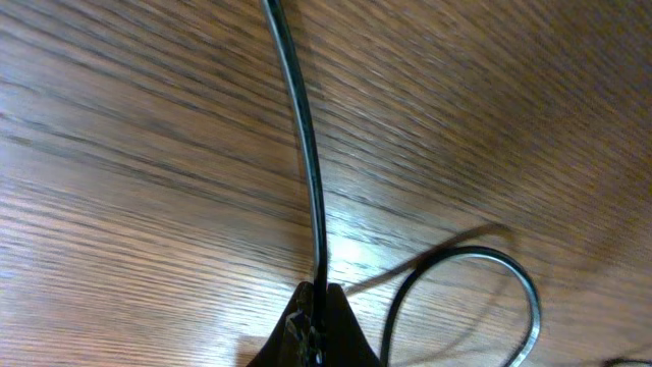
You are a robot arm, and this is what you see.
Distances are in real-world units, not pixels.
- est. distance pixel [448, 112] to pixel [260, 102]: 4.4 cm.
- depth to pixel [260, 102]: 6.8 cm.
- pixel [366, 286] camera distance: 10.8 cm.
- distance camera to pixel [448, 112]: 7.8 cm.
